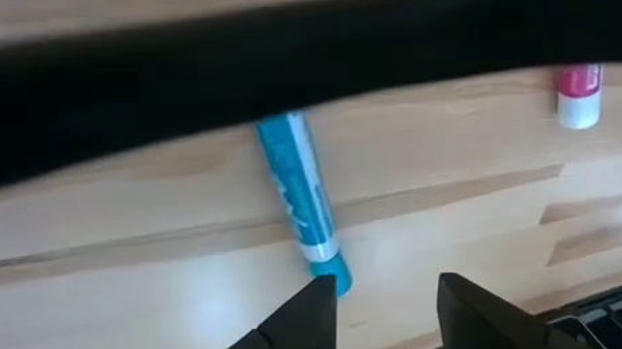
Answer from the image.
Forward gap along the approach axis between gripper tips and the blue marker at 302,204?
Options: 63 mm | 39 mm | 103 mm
63 mm
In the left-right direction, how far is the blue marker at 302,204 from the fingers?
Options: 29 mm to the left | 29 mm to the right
29 mm to the left
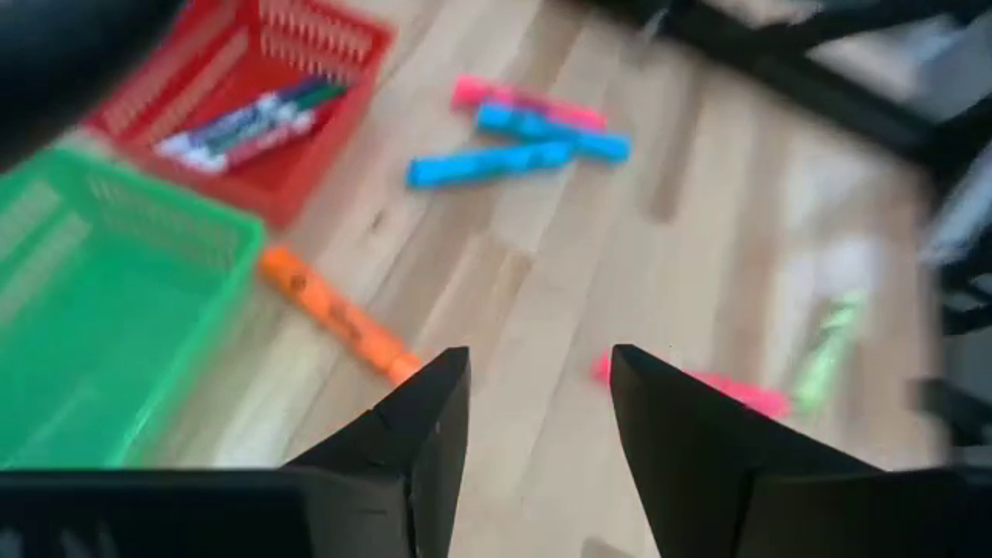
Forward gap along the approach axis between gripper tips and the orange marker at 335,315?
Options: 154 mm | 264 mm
154 mm
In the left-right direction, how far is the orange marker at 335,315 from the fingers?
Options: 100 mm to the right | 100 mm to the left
100 mm to the left
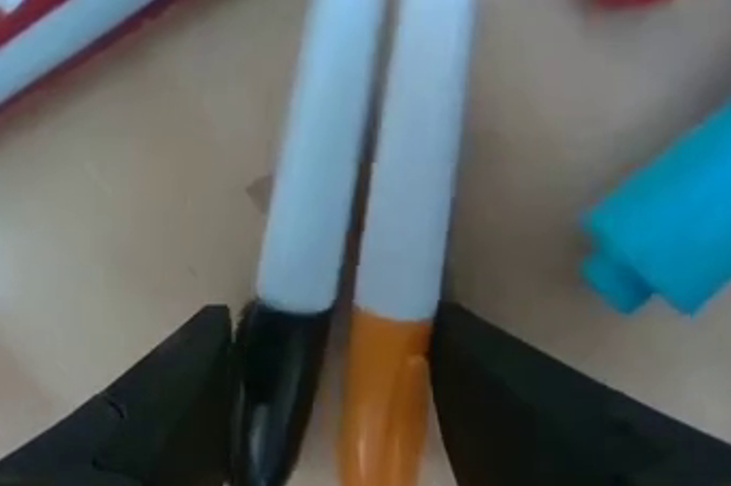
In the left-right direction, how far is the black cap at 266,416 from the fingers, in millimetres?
10 mm to the left.
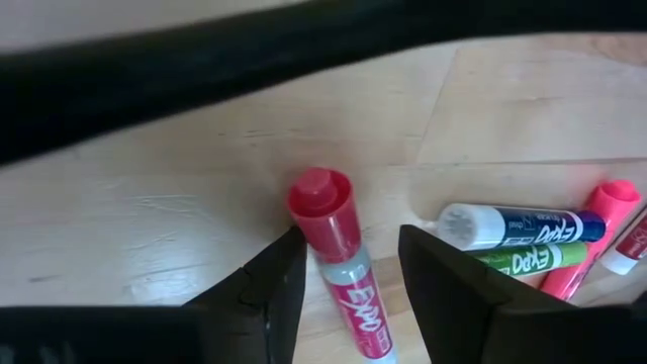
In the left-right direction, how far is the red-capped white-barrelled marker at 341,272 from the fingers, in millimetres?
5 mm to the left.
